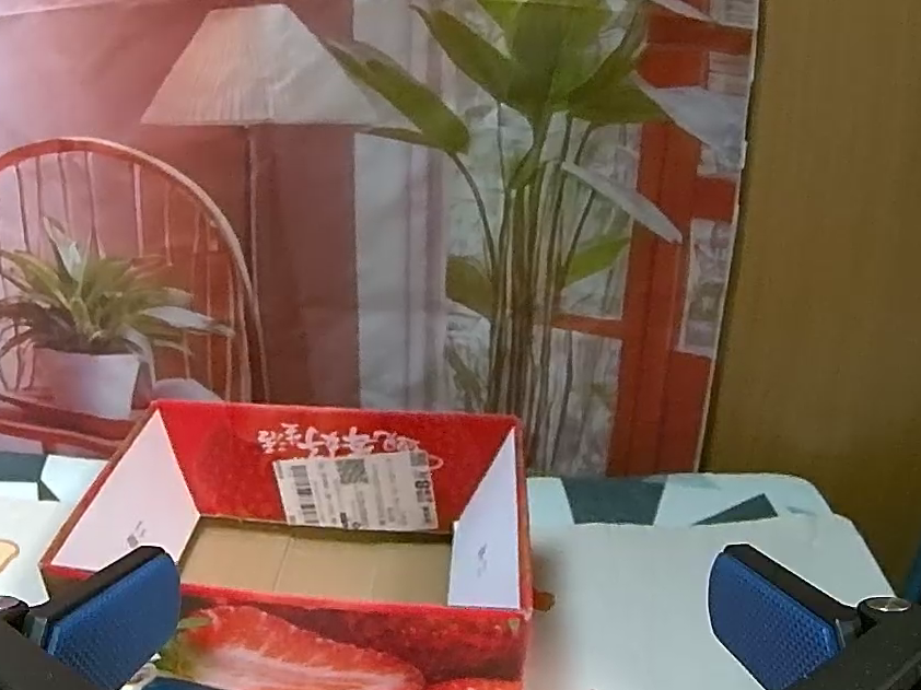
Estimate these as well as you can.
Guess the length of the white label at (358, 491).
Around 12.9 cm
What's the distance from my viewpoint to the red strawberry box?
Around 67.4 cm
